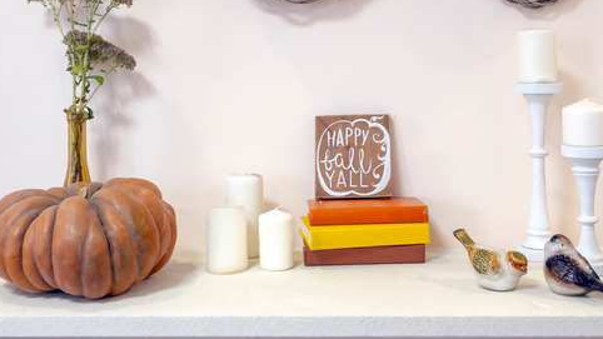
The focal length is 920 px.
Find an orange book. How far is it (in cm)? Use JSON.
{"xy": [367, 210], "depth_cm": 157.1}
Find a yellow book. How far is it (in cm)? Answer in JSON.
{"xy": [363, 235], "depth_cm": 156.7}
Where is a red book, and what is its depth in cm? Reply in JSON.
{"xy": [364, 255], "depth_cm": 157.5}
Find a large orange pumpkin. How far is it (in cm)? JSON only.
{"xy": [79, 238], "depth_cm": 135.8}
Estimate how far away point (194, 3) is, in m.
1.707
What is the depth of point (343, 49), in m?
1.708
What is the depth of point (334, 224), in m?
1.577
